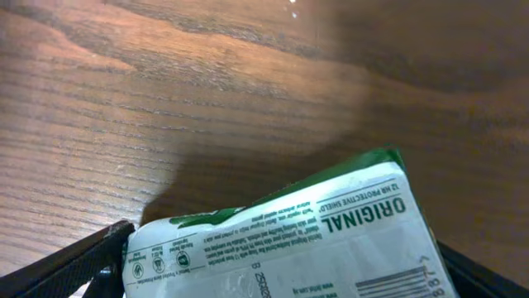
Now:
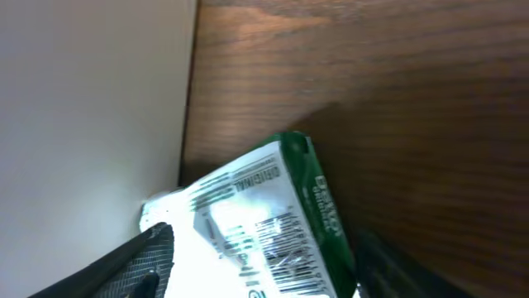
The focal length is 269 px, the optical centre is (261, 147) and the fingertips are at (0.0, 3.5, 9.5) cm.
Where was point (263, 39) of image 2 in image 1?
[64, 66]
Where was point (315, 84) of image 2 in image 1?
[115, 124]
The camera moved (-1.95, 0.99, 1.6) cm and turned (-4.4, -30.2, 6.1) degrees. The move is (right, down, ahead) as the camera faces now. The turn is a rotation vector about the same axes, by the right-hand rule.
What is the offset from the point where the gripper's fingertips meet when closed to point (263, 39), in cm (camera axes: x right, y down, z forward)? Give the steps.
Match in image 1: (64, 66)
Lens distortion: small
Without the rotation = (64, 66) rotated by (4.4, 30.2, -6.1) degrees = (224, 72)
Shift in x = 224 - 263 = -39 px
Pixels from centre = 224 - 261 = -37 px
Depth = (focal length × move right - pixels from centre × move ahead) / shift = (269 × (-1.95) - (-37) × 1.6) / (-39) = (-524.55 - (-59.2)) / (-39) = -465.35 / (-39) = 11.9 cm
Right of the camera = (x - centre x) × depth / focal length = (263 - 261) × 11.9 / 269 = 0.1 cm
Down from the camera = (y - centre y) × depth / focal length = (39 - 147) × 11.9 / 269 = -4.8 cm
Offset = (right, down, depth) - fingertips = (0.1, -4.8, 11.9) - (0.0, 3.5, 9.5) = (0.1, -8.3, 2.4) cm
Between the fingers? no
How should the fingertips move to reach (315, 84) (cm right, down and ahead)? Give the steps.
Match in image 1: (115, 124)
Lens distortion: small
Without the rotation = (115, 124) rotated by (4.4, 30.2, -6.1) degrees = (266, 114)
Shift in x = 266 - 315 = -49 px
Pixels from centre = 266 - 261 = 5 px
Depth = (focal length × move right - pixels from centre × move ahead) / shift = (269 × (-1.95) - 5 × 1.6) / (-49) = (-524.55 - 8) / (-49) = -532.55 / (-49) = 10.9 cm
Right of the camera = (x - centre x) × depth / focal length = (315 - 261) × 10.9 / 269 = 2.2 cm
Down from the camera = (y - centre y) × depth / focal length = (84 - 147) × 10.9 / 269 = -2.6 cm
Offset = (right, down, depth) - fingertips = (2.2, -2.6, 10.9) - (0.0, 3.5, 9.5) = (2.2, -6.1, 1.4) cm
Between the fingers? no
